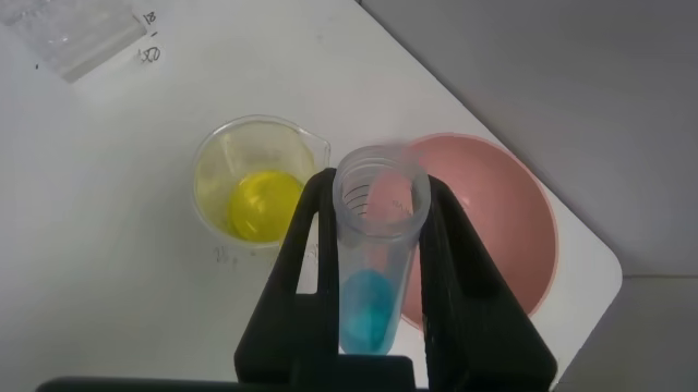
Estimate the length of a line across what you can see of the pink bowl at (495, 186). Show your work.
True span ~ 12.9 cm
Opposite edges: (451, 133), (553, 277)
Apparent span = sqrt((553 - 451)**2 + (277 - 133)**2) = 176 px
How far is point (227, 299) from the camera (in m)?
0.29
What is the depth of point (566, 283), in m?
0.34
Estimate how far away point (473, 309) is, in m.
0.07
